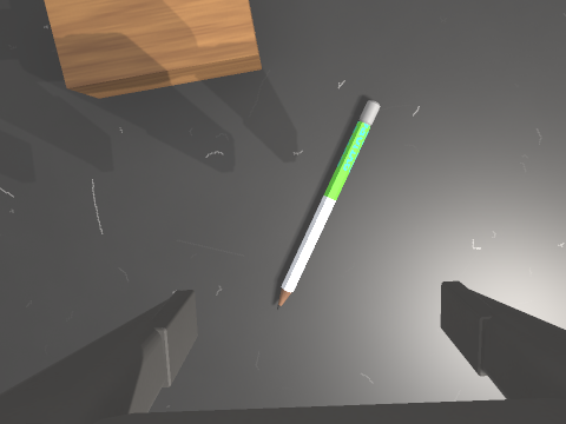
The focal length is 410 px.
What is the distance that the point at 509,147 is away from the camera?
8.45 inches

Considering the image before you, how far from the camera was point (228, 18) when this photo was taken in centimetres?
17.7

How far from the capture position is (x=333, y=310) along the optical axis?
8.94 inches

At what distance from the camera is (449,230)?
8.69 inches

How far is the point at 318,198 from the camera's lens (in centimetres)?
21.9

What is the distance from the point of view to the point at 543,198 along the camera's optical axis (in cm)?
21.8

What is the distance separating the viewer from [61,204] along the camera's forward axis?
0.721 feet

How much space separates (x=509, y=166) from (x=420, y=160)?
0.049 metres

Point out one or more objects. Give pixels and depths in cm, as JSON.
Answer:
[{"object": "block", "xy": [150, 42], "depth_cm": 17.9}, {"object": "pencil", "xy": [328, 199], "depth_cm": 21.2}]

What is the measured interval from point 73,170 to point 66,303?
2.80 inches

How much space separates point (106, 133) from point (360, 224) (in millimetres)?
139

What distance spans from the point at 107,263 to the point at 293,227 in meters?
0.100

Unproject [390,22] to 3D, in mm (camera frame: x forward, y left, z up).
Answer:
(207, -55, 96)

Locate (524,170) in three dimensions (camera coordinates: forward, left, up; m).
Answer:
(0.216, -0.130, 0.023)

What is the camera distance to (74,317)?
0.748 ft
